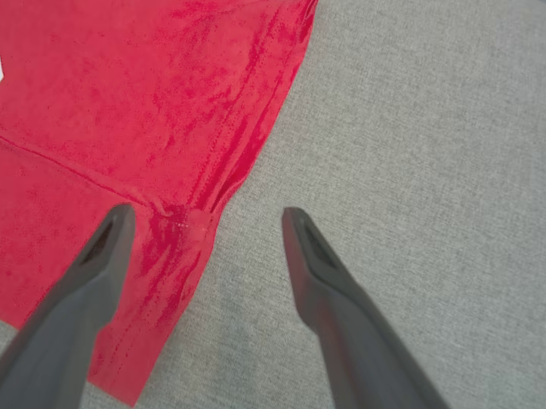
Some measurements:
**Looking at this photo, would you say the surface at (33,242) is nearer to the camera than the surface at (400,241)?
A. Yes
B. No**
A.

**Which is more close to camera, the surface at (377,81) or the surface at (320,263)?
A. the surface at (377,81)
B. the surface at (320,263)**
B.

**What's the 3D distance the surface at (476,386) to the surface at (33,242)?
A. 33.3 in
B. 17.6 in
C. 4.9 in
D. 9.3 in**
D.

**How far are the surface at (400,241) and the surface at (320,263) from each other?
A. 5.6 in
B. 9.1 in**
A.

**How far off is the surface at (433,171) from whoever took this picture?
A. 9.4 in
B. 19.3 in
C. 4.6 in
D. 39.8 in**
A.

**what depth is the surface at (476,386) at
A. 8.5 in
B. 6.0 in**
A.

